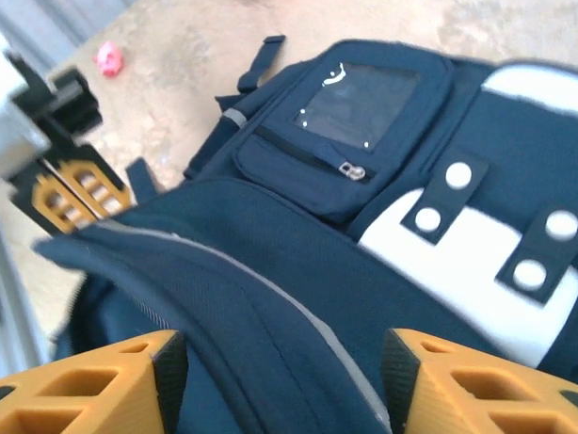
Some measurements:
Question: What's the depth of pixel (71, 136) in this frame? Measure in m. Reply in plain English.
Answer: Relative to the camera, pixel (71, 136) sits at a depth of 0.220 m.

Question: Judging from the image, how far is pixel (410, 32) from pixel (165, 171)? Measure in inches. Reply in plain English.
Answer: The estimated distance from pixel (165, 171) to pixel (410, 32) is 12.8 in.

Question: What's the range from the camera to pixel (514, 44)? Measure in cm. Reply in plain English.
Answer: The distance between the lens and pixel (514, 44) is 36.9 cm.

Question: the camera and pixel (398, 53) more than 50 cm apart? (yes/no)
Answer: No.

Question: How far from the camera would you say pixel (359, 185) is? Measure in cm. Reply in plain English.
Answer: The camera is separated from pixel (359, 185) by 26.6 cm.

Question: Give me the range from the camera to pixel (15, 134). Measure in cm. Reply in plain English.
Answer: The depth of pixel (15, 134) is 15.2 cm.

